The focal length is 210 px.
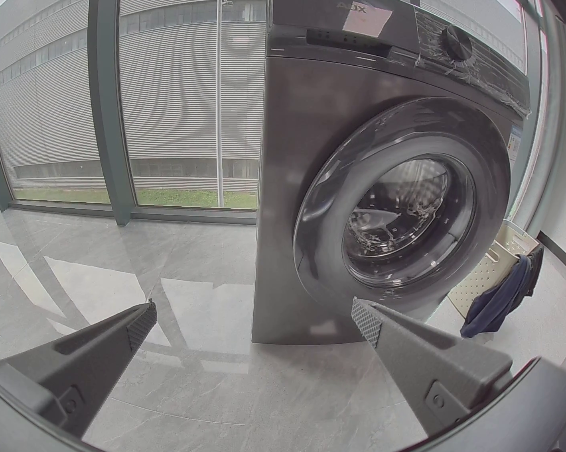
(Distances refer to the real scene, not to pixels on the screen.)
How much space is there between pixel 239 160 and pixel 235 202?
248mm

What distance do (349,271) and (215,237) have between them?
30.10 inches

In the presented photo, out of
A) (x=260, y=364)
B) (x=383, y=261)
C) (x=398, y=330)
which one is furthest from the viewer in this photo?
(x=260, y=364)

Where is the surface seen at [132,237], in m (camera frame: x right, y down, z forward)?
(-0.772, 0.079, 0.906)

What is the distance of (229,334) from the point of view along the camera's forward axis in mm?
609

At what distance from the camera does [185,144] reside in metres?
0.92

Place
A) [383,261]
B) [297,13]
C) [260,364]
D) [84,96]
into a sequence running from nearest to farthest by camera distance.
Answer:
[297,13] < [383,261] < [260,364] < [84,96]

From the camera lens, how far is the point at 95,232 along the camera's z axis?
87.1 cm

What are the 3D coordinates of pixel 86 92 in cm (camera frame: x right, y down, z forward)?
(-100.2, -67.7, 63.5)

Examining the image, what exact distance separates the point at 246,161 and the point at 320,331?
2.667 feet

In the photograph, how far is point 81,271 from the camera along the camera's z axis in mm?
648

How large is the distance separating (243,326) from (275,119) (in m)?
0.62

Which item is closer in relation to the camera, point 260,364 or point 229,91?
point 260,364

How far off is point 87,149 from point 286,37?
1283 mm

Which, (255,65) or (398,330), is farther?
(255,65)

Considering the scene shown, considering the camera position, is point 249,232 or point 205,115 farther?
point 249,232

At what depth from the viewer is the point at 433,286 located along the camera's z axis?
0.43 m

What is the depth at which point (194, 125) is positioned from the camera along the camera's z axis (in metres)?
0.87

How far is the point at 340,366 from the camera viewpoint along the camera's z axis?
564 millimetres

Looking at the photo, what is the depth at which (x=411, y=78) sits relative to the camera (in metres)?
0.23

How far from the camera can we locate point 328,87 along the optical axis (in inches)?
9.27

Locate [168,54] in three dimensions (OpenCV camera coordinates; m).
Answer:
(-0.499, -0.782, 0.659)

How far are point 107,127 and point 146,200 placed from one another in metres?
0.48
